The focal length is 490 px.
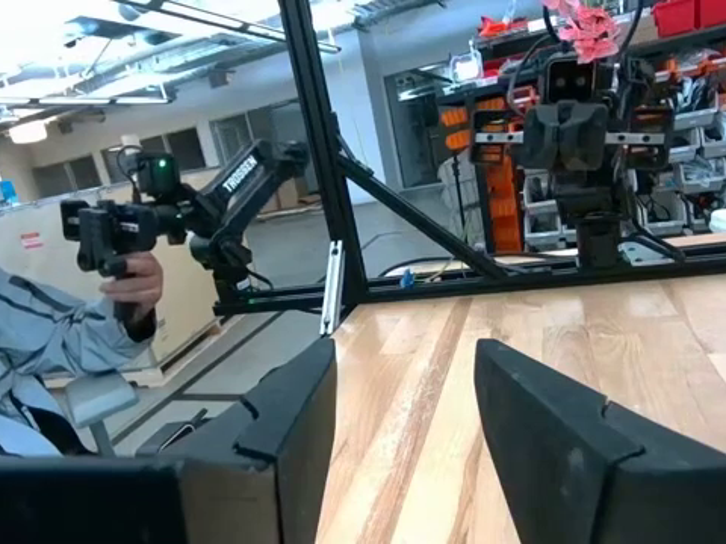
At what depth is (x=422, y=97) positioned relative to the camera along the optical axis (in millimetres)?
4624

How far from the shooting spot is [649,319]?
52.8 centimetres

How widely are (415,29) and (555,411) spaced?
16.373 feet

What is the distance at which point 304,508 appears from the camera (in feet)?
0.243

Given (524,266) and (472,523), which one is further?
(524,266)

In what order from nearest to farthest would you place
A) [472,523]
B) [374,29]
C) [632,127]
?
[472,523], [632,127], [374,29]

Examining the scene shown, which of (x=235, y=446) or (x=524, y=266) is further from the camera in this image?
(x=524, y=266)

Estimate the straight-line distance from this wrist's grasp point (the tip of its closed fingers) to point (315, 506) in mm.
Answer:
39

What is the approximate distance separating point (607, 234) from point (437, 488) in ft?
1.478

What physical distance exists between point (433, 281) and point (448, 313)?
0.317 feet

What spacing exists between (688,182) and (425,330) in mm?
1793

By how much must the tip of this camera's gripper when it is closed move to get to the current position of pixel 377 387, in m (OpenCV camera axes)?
(0.006, 0.103, 0.401)

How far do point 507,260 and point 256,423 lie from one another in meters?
0.757

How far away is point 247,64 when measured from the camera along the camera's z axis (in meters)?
4.587

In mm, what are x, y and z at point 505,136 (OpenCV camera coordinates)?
(148, -141, 506)

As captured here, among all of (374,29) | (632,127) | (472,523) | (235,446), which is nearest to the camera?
(235,446)

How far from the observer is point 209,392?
98.47 inches

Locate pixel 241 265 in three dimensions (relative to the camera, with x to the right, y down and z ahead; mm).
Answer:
(-218, -12, 865)

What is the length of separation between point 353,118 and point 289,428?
189.84 inches

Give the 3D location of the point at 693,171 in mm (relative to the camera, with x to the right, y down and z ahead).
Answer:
(1279, -389, 1885)

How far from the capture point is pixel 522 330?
0.567 meters

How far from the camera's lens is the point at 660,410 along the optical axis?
383 millimetres

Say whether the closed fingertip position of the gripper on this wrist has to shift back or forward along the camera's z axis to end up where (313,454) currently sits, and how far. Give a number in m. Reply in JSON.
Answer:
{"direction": "back", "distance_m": 0.029}

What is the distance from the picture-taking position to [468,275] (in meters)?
0.742

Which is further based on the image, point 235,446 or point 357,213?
point 357,213

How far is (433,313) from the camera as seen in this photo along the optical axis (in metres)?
0.674

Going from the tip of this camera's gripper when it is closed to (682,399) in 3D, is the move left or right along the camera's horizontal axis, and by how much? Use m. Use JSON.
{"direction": "right", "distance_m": 0.247}
